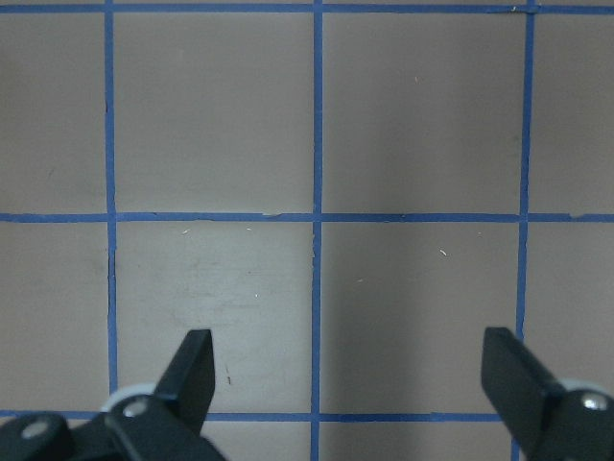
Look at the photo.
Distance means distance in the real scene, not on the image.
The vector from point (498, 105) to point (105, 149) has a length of 45.5 cm.
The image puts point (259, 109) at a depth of 51.5 cm.
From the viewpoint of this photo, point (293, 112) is 51.6 cm away.
